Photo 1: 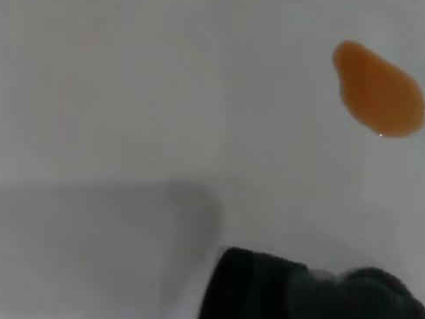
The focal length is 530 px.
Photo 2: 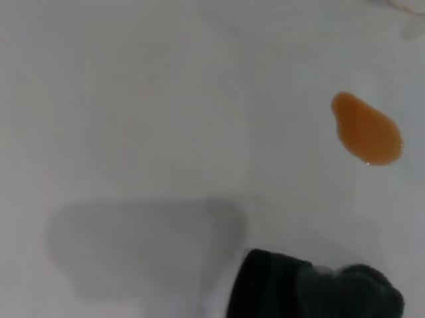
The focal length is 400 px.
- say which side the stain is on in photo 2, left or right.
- Right.
